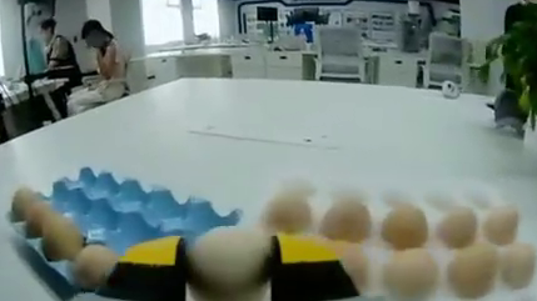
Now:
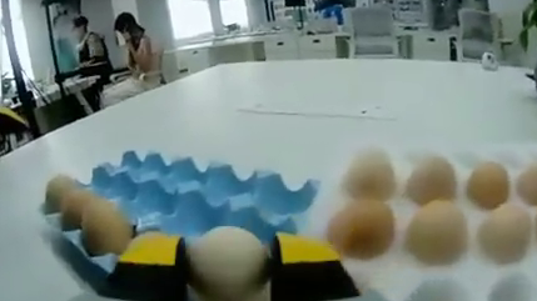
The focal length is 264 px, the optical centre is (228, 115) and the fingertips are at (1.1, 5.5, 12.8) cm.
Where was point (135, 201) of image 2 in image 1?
[88, 216]
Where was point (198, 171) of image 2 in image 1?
[144, 192]
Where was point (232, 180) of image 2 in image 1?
[170, 203]
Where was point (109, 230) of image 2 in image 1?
[65, 240]
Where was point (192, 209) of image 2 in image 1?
[133, 227]
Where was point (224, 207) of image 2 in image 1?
[158, 228]
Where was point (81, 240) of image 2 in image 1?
[42, 247]
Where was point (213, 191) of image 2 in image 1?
[152, 212]
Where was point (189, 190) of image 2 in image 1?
[132, 210]
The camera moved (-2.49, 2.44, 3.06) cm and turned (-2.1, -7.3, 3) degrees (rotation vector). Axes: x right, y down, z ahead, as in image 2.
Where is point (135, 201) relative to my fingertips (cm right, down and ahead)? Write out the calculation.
In image 1: (88, 216)
Lens distortion: too large to triangulate
Depth ≈ 21.4 cm
Right of the camera ≈ -8.2 cm
Down from the camera ≈ 7.6 cm
Offset = (right, down, depth) - fingertips = (-8.2, 7.6, 21.4) - (1.1, 5.5, 12.8) = (-9.3, 2.1, 8.6) cm
Between the fingers? no
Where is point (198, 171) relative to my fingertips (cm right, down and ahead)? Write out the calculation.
In image 1: (144, 192)
Lens distortion: too large to triangulate
Depth ≈ 25.7 cm
Right of the camera ≈ -3.0 cm
Down from the camera ≈ 5.6 cm
Offset = (right, down, depth) - fingertips = (-3.0, 5.6, 25.7) - (1.1, 5.5, 12.8) = (-4.1, 0.1, 12.9) cm
Between the fingers? no
